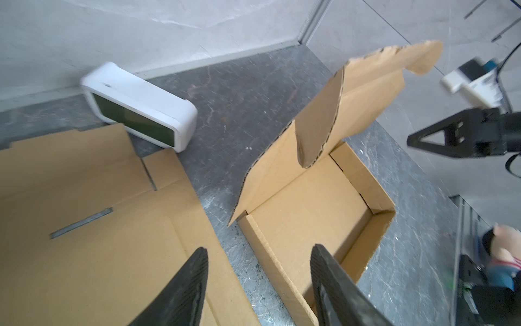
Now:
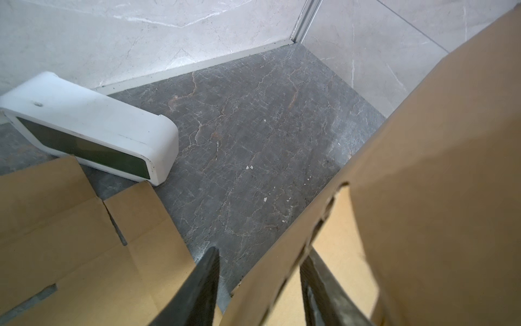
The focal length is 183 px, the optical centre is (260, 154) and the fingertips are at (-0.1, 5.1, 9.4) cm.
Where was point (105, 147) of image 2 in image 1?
[147, 119]
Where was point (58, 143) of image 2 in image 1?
[112, 114]
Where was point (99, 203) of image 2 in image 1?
[138, 160]
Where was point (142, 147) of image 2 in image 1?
[173, 121]
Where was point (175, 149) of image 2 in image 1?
[194, 126]
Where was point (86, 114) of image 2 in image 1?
[137, 94]
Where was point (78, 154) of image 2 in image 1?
[124, 123]
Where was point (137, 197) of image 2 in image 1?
[165, 158]
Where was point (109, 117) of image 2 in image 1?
[152, 97]
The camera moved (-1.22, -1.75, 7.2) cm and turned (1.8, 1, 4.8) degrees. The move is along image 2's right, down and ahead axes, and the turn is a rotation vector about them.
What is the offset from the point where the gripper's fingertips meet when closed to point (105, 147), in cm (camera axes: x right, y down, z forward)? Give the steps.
In image 1: (147, 119)
Lens distortion: small
Without the rotation = (147, 119) rotated by (-1.8, -1, -4.8) degrees = (141, 134)
Shift in x = 141 - 105 = 36 px
Pixels from centre = 141 - 260 = -119 px
Depth = (focal length · move right - pixels from centre · move ahead) / shift = (183 · (-1.22) - (-119) · 7.2) / 36 = (-223.26 - (-856.8)) / 36 = 633.54 / 36 = 17.6 cm
Right of the camera = (x - centre x) · depth / focal length = (105 - 260) · 17.6 / 183 = -14.9 cm
Down from the camera = (y - centre y) · depth / focal length = (147 - 154) · 17.6 / 183 = -0.7 cm
From the fingertips = (right, down, depth) - fingertips = (-14.9, -0.7, 17.6) - (-0.1, 5.1, 9.4) = (-14.8, -5.8, 8.2) cm
Would closing now pinch that exact spot? no
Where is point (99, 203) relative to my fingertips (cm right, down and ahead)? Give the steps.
In image 1: (138, 160)
Lens distortion: small
Without the rotation = (138, 160) rotated by (-1.8, -1, -4.8) degrees = (134, 176)
Shift in x = 134 - 99 = 35 px
Pixels from centre = 134 - 260 = -126 px
Depth = (focal length · move right - pixels from centre · move ahead) / shift = (183 · (-1.22) - (-126) · 7.2) / 35 = (-223.26 - (-907.2)) / 35 = 683.94 / 35 = 19.5 cm
Right of the camera ≈ -17.2 cm
Down from the camera ≈ 5.0 cm
From the fingertips = (right, down, depth) - fingertips = (-17.2, 5.0, 19.5) - (-0.1, 5.1, 9.4) = (-17.1, -0.1, 10.1) cm
Would closing now pinch that exact spot? no
